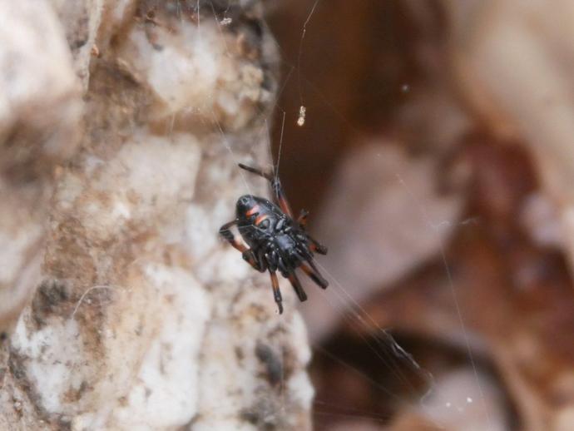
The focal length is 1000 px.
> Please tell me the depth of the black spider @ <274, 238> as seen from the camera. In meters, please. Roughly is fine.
0.07 m
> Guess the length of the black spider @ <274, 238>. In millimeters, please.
10 mm
